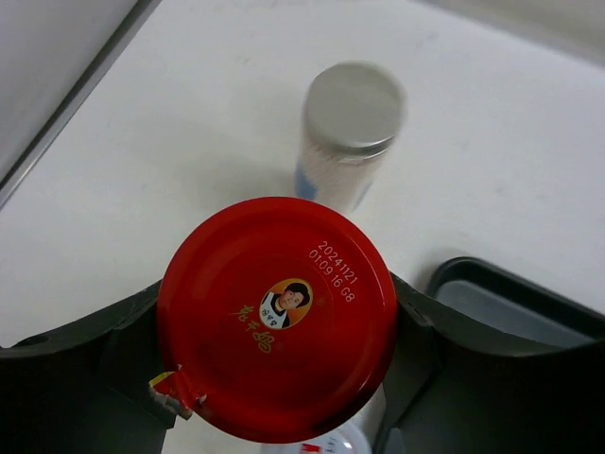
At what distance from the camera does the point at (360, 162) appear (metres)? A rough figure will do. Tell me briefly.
Close to 0.21m.
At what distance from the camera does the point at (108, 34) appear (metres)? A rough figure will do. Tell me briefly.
Close to 0.41m.
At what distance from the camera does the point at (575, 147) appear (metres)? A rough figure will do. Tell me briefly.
Close to 0.39m.
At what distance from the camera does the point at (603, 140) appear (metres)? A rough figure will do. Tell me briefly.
Close to 0.40m.
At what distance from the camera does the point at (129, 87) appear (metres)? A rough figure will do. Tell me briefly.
Close to 0.38m.
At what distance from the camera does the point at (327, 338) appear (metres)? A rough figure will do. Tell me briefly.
Close to 0.10m.
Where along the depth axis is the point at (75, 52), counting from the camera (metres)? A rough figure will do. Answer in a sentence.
It's about 0.40m away.
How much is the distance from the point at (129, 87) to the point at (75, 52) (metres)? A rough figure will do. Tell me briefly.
Around 0.09m.
